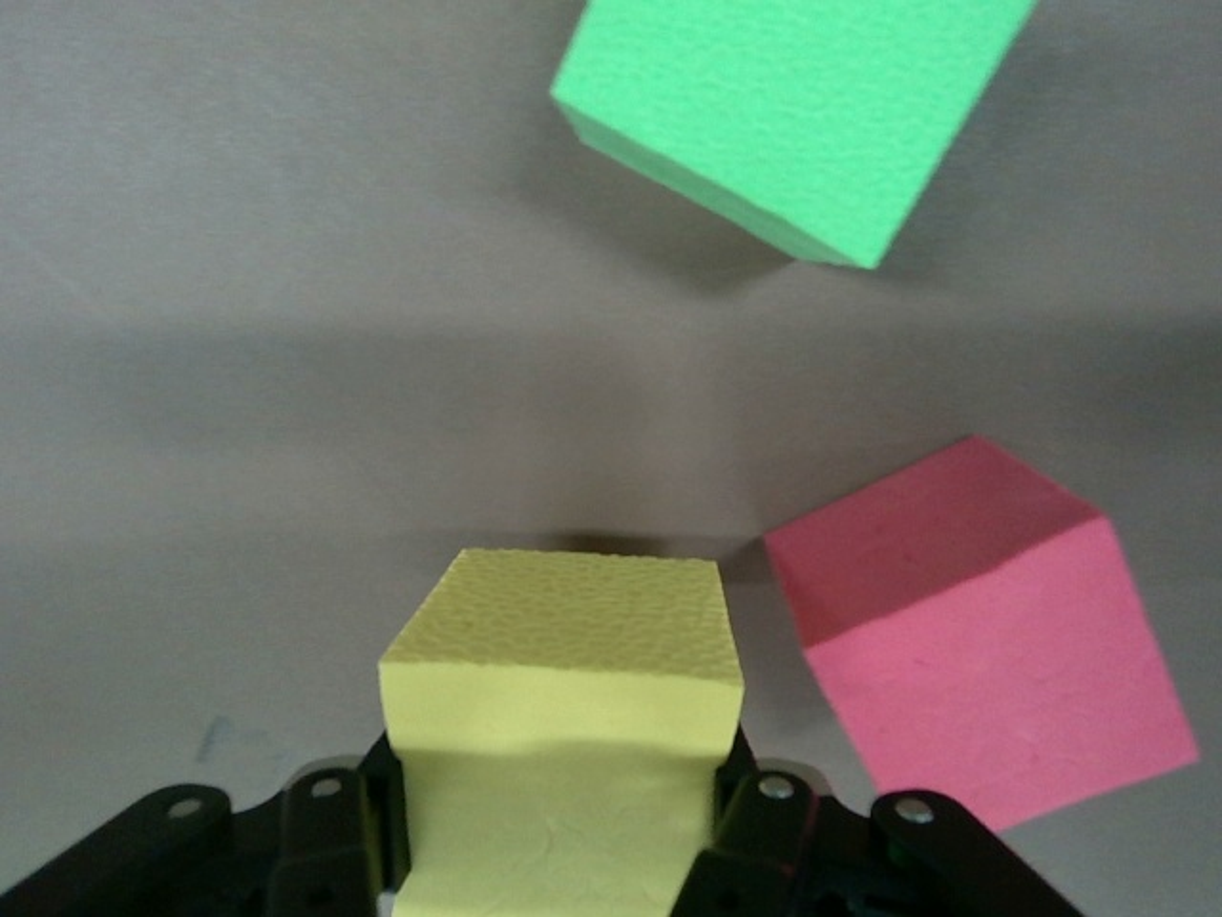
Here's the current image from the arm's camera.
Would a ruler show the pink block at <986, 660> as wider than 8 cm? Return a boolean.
false

